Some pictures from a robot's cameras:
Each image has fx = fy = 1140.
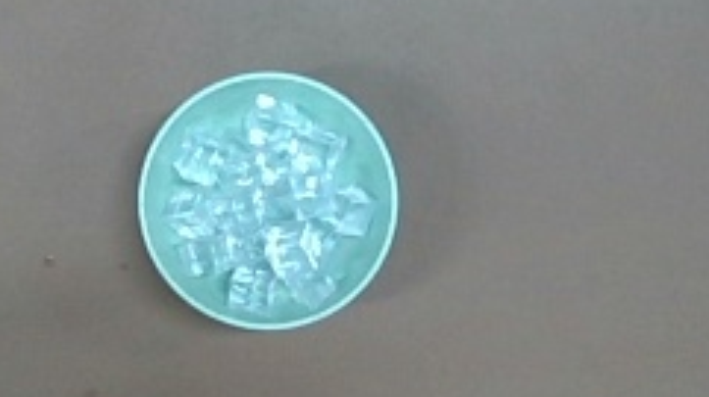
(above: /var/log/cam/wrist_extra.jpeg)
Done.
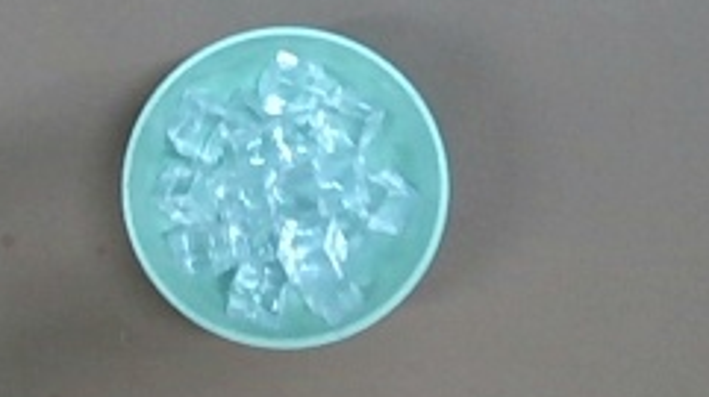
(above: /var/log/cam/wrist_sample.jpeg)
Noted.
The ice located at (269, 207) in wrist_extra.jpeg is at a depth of sixty-one centimetres.
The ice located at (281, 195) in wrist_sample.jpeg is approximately ten centimetres in width.
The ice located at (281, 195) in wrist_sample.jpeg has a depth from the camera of forty-nine centimetres.
